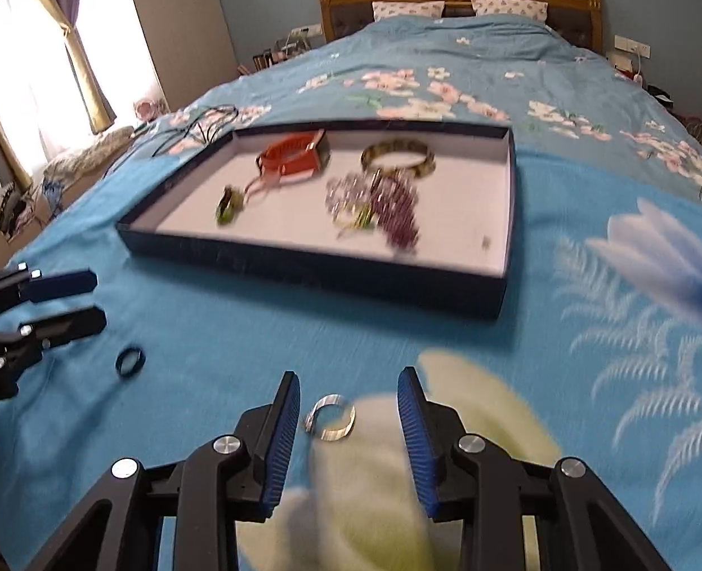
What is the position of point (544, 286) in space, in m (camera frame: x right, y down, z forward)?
(0.106, 0.000, 0.168)

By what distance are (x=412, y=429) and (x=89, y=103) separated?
2806mm

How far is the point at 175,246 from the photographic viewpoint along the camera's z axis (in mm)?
219

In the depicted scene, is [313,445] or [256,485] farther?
[313,445]

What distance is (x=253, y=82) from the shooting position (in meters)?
1.119

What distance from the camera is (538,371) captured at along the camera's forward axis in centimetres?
13.5

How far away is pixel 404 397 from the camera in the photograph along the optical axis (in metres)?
0.111

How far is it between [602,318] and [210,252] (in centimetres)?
23.3

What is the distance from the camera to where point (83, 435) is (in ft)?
0.467

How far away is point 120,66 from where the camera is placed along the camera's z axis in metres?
1.738

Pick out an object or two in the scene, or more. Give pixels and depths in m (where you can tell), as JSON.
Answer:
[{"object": "black ring", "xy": [130, 361]}, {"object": "silver ring", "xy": [330, 417]}, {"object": "green pendant", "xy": [228, 204], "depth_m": 0.265}, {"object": "brown bangle", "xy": [397, 156]}, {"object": "orange watch", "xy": [292, 159]}, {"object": "dark blue tray", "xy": [323, 272], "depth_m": 0.179}]

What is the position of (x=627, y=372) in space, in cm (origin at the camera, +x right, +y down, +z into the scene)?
(13.2, 4.0, 12.2)

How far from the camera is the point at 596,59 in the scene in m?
1.080

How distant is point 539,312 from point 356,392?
0.329 ft

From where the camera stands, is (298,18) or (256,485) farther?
(298,18)

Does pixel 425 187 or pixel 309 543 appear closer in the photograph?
pixel 309 543

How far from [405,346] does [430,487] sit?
92mm

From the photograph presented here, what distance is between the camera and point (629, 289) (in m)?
0.153
